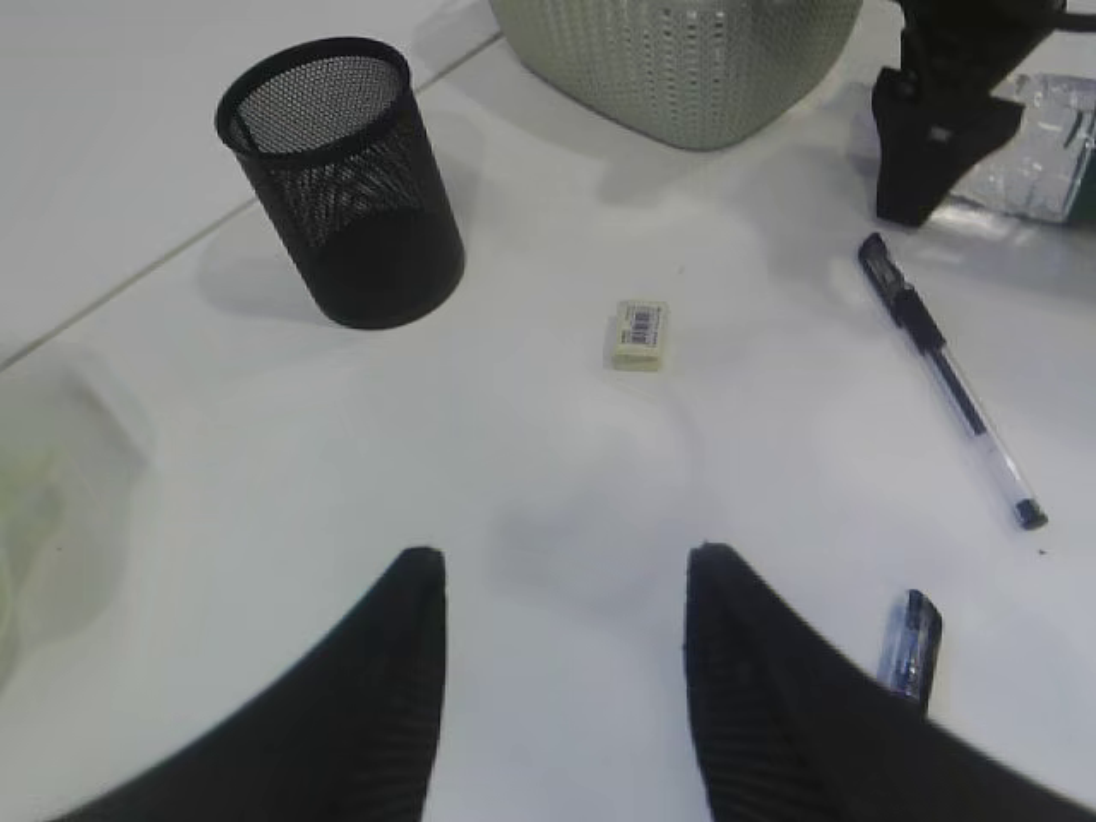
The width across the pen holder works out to 78 mm.
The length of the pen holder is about 131 mm.
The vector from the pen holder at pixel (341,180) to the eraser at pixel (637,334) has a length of 140 mm.
